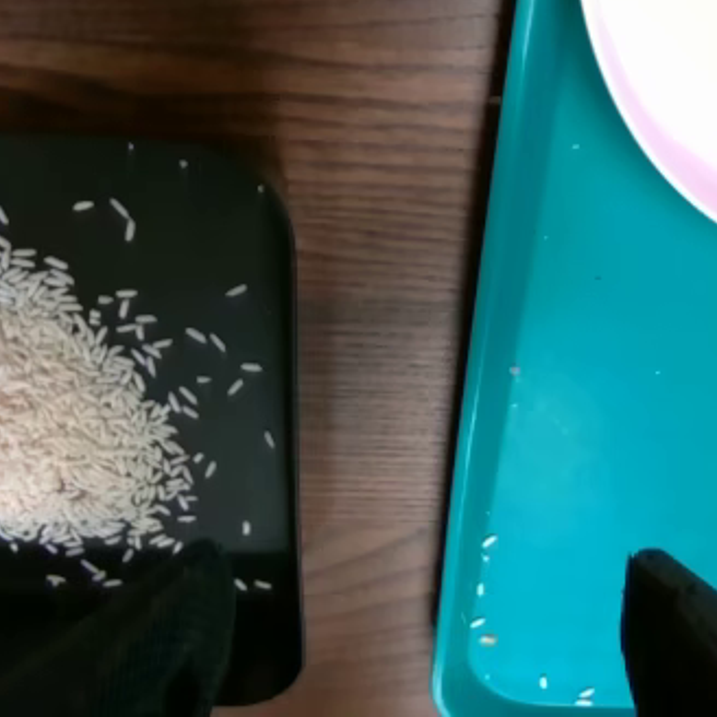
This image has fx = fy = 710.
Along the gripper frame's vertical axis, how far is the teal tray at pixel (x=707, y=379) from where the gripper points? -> 4.4cm down.
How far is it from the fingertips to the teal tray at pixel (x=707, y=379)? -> 16.3cm.
